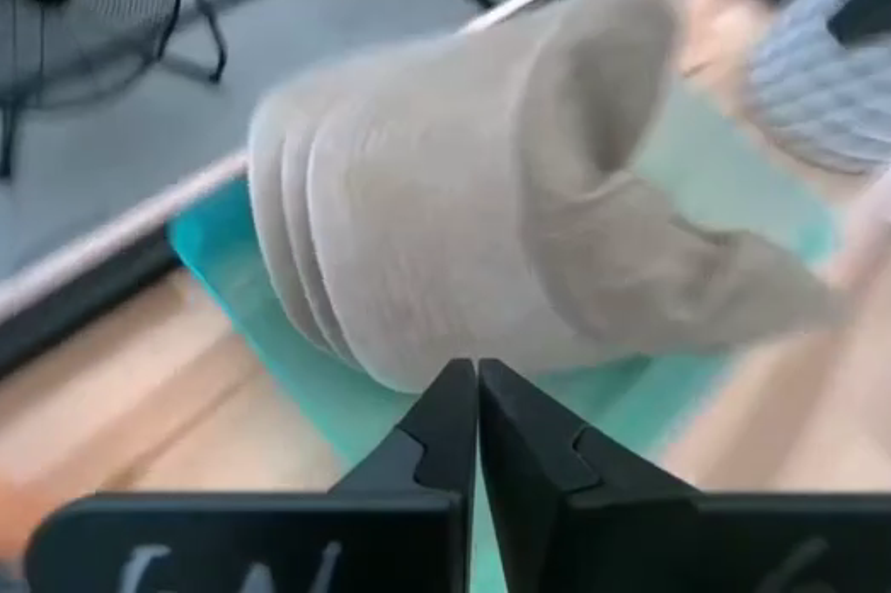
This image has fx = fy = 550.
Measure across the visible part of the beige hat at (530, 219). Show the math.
Actual size ≈ 12.5 cm
Edge pixels: (474, 33), (574, 366)
Size in pixels = √((574 − 474)² + (366 − 33)²) = 348 px
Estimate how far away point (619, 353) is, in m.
0.20
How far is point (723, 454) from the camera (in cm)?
26.7
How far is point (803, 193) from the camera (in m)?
0.35
